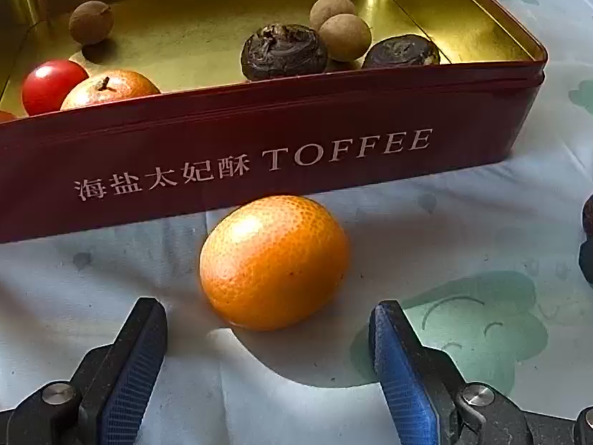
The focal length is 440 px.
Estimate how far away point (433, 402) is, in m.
0.072
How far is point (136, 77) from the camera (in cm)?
15.5
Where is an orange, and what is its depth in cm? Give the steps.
Pixel: (273, 262)
Opposite edges: (209, 302), (337, 222)
Apparent size = √((337 - 209)² + (302 - 222)²) = 151 px
Real size ≈ 4.0 cm
Depth = focal length · real size / apparent size = 440 · 4.0 / 151 = 11.7 cm
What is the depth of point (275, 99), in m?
0.123
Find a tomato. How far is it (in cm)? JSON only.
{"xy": [46, 87], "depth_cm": 16.1}
